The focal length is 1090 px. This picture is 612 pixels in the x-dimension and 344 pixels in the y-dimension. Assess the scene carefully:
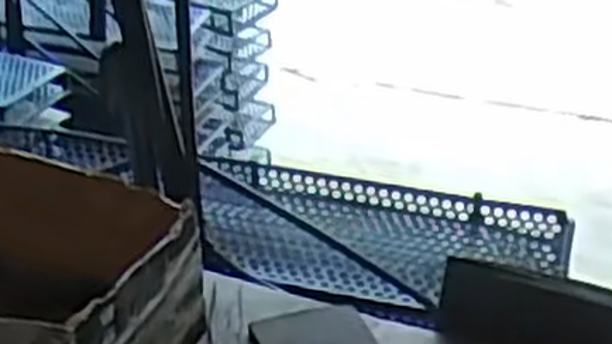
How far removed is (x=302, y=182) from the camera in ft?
3.43

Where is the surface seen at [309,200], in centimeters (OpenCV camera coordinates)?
(0.3, 2.7, 102.7)

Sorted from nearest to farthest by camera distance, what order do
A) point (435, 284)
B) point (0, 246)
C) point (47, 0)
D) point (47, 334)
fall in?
point (47, 334) < point (0, 246) < point (435, 284) < point (47, 0)

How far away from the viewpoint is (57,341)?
24.30 inches

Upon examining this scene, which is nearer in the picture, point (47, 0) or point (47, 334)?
point (47, 334)

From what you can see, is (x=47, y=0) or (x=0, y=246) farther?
(x=47, y=0)

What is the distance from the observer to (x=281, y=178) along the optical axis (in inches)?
41.44

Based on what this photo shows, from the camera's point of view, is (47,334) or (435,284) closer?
(47,334)

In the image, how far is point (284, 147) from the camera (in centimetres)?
242.1

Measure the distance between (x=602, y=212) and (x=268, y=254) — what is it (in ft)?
4.76

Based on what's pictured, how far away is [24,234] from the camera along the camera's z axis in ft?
2.71

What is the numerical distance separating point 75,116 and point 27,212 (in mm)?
926

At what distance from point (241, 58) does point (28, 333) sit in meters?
1.70

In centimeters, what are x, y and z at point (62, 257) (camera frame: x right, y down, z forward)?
(-18.2, 6.4, 81.8)

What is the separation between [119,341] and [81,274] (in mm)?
165

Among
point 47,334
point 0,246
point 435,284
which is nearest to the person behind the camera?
point 47,334

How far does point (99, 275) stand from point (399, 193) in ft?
1.11

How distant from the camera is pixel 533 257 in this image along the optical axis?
100.8 centimetres

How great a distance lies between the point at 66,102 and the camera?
1721 millimetres

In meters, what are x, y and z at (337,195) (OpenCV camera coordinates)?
(0.030, 0.022, 1.038)

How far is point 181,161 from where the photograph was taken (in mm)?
826

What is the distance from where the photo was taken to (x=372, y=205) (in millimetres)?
1041

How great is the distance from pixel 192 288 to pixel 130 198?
0.264 ft
